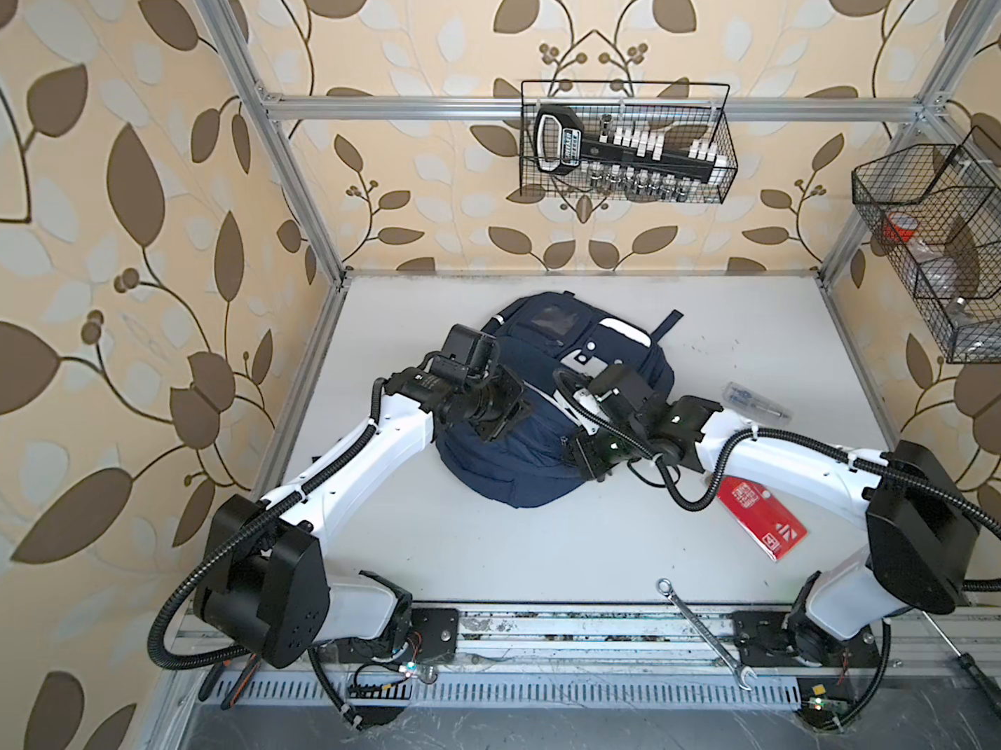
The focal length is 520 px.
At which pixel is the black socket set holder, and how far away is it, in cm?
(561, 144), 87.6 cm
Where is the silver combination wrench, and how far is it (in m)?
(665, 587), 0.799 m
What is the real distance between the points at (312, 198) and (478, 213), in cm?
35.6
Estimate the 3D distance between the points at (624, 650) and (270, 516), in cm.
55.9
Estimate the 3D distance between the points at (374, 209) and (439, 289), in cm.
22.8
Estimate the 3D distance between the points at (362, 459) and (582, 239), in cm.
81.3
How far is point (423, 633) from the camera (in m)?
0.76
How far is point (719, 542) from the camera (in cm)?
85.6
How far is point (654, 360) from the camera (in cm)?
101.2
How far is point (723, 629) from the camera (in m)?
0.77
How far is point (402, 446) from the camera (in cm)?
53.7
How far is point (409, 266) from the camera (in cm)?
125.2
